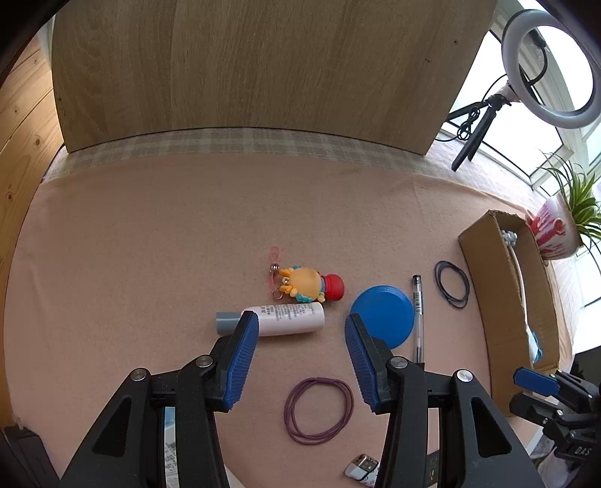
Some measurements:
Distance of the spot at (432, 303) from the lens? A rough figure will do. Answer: 20 cm
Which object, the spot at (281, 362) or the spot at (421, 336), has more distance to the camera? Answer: the spot at (421, 336)
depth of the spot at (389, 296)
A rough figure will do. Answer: 16 cm
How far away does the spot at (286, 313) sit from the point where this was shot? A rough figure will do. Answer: 15 cm
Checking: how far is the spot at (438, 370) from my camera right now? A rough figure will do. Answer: 17 cm
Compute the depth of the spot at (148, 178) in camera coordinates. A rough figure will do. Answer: 18 cm
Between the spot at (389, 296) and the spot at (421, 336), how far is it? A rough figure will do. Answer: 6 cm
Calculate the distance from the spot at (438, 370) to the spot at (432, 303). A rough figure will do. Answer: 7 cm
